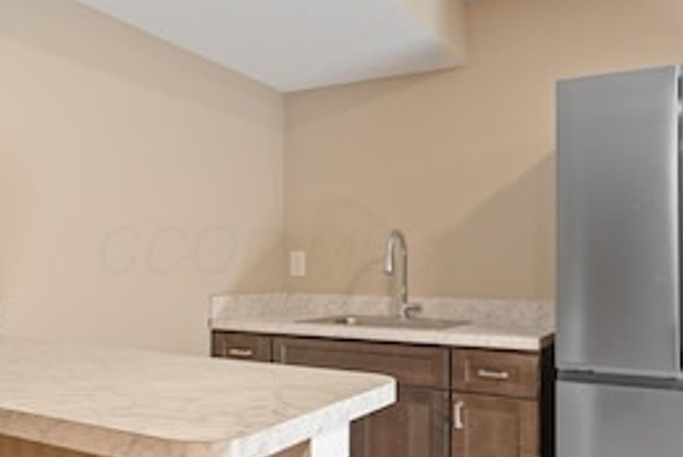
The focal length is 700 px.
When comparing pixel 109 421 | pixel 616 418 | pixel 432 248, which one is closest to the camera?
pixel 109 421

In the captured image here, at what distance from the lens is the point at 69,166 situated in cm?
235

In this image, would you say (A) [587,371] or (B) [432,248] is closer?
(A) [587,371]

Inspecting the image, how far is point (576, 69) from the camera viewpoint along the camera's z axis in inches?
121

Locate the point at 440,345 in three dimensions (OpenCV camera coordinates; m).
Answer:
(0.34, 0.43, 2.62)

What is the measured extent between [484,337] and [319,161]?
1408mm

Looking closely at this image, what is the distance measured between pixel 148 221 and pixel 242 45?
839 millimetres

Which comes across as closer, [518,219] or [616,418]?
[616,418]

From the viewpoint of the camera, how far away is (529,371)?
2490 millimetres

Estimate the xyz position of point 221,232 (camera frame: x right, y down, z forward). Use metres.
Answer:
(-0.56, 0.02, 3.16)

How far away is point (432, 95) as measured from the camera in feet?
11.0

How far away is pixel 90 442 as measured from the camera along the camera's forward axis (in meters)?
0.94

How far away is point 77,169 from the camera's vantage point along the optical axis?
7.82 ft

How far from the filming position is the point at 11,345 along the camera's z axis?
70.7 inches

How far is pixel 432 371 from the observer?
2.63 meters

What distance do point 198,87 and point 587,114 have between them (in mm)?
1571

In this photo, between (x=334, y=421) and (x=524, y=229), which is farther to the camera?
(x=524, y=229)

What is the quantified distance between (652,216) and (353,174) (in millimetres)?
1550

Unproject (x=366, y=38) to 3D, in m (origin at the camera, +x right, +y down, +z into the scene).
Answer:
(0.08, -0.75, 2.85)

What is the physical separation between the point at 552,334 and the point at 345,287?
3.70ft

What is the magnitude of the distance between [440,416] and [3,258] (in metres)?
1.61

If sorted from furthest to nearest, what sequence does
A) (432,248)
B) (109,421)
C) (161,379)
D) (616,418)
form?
(432,248) > (616,418) > (161,379) > (109,421)

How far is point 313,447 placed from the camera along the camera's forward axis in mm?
1104
